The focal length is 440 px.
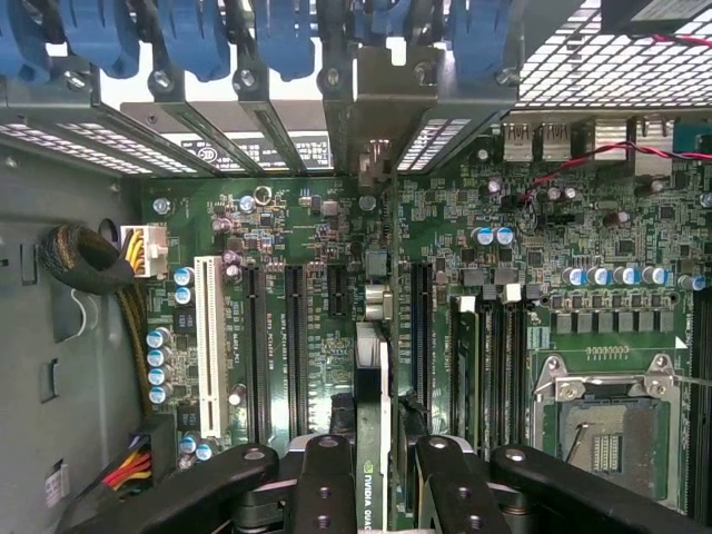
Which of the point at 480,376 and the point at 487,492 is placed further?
the point at 480,376

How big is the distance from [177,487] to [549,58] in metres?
0.145

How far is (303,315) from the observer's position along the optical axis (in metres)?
0.216

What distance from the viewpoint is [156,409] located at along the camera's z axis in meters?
0.215

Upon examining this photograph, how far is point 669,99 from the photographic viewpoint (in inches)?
6.52

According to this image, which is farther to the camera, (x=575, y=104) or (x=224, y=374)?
(x=224, y=374)

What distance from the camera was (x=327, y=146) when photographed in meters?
0.159

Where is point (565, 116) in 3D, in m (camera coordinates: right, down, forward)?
(0.088, -0.065, 0.181)

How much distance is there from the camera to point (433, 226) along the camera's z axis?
0.706 feet

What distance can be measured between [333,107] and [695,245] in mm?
208

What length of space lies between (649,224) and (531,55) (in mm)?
140

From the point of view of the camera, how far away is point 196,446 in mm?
214

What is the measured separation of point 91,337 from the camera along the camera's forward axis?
0.182 m

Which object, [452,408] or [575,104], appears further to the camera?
[452,408]

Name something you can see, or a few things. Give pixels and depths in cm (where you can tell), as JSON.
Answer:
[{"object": "motherboard", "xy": [300, 223], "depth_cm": 21.4}, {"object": "gpu", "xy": [369, 467]}]

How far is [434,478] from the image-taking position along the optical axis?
9.0 cm

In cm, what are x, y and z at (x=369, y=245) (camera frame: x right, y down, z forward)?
(0.7, -1.3, 21.6)

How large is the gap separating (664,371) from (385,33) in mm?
221
